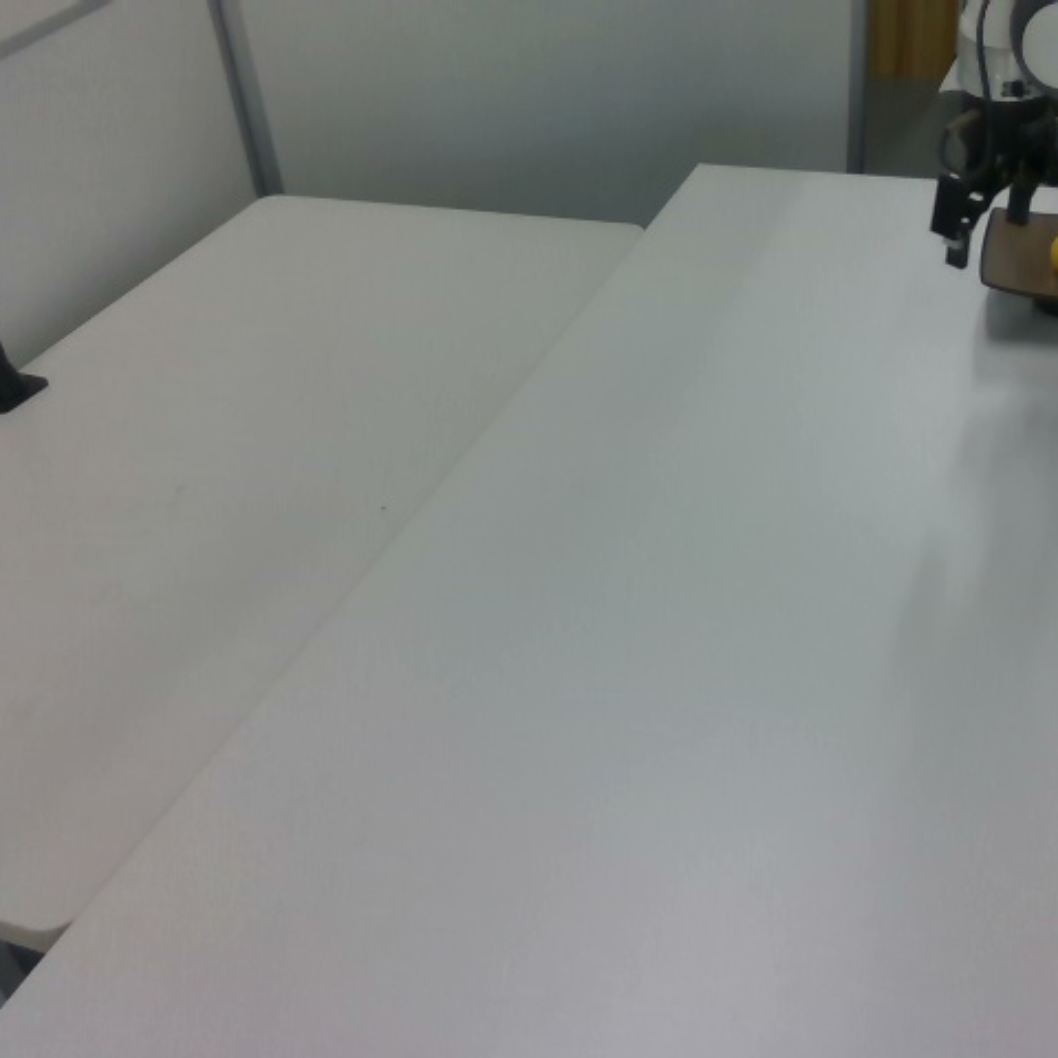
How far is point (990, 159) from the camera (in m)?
1.209
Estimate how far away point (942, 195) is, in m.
1.217
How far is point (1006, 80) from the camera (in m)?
1.137
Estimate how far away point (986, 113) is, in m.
1.173
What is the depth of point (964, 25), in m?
1.139
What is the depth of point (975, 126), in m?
1.189
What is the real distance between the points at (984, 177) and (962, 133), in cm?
4.4
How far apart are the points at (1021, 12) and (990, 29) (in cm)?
10.5
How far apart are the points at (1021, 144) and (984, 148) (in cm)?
3.2
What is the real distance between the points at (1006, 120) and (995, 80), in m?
0.042
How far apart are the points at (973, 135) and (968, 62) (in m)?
0.069
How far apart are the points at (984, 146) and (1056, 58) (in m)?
0.194
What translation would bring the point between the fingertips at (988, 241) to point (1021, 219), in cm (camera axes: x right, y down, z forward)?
3.5, -2.4, 1.1
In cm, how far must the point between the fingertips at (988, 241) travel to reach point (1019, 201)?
4.9
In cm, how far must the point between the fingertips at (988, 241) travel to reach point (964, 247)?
5.5
